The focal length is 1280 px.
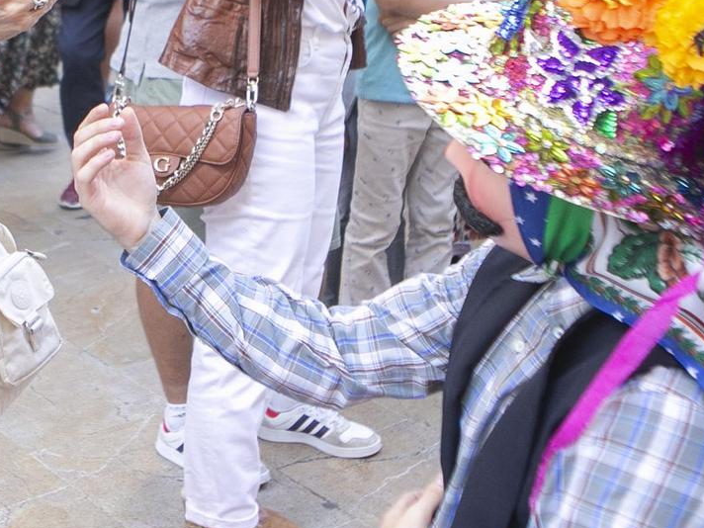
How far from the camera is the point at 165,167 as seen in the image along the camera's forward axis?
109 inches

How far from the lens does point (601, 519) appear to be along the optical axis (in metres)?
1.37

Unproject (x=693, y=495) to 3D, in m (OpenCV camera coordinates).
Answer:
(0.34, 0.23, 1.38)

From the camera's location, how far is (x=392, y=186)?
4.15 m

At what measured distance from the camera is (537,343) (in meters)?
1.58

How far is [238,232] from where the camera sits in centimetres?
295

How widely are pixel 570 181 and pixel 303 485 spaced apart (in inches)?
90.5

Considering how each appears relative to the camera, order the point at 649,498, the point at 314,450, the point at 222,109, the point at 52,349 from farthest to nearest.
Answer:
the point at 314,450 > the point at 222,109 > the point at 52,349 > the point at 649,498

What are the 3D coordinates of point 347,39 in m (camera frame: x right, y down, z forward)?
(-0.01, -0.55, 3.15)

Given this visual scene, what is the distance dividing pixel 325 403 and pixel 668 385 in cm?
59

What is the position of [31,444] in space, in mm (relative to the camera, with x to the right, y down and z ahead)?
(-929, 525, 3670)

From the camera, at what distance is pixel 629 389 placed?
1.41 metres

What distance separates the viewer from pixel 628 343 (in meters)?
1.40

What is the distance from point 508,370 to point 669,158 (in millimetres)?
314

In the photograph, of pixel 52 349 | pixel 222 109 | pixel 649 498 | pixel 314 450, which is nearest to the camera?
pixel 649 498

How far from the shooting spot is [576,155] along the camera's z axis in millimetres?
1456

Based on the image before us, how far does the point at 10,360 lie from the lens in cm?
202

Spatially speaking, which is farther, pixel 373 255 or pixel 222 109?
pixel 373 255

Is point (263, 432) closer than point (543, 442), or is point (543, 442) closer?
point (543, 442)

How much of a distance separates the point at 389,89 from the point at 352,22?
87 cm

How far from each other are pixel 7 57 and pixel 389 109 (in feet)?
9.28

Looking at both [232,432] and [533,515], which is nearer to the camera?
[533,515]

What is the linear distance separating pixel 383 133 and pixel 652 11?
2689mm
